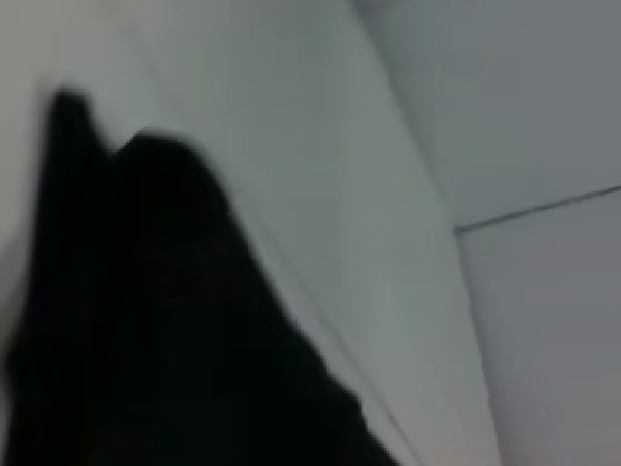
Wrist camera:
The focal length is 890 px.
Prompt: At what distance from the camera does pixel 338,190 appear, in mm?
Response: 658 millimeters

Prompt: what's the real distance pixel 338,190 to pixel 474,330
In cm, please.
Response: 55.7 centimeters

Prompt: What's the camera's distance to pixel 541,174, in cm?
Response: 121.8 centimeters

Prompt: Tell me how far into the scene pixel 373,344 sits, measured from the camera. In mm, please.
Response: 631 millimeters

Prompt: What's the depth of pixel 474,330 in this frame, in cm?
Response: 116.1 centimeters

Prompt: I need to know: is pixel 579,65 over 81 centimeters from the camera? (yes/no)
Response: yes

